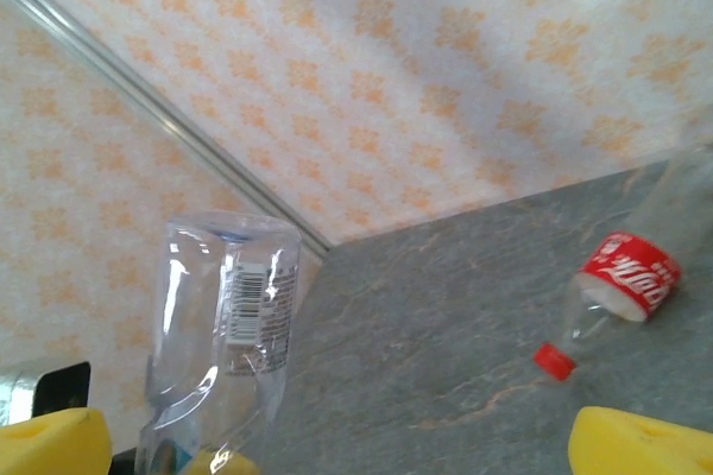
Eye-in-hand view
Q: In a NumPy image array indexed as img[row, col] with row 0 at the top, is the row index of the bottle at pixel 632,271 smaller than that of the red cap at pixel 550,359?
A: Yes.
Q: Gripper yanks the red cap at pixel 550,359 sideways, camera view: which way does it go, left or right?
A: Left.
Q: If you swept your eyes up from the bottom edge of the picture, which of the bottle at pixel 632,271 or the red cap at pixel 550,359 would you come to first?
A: The red cap.
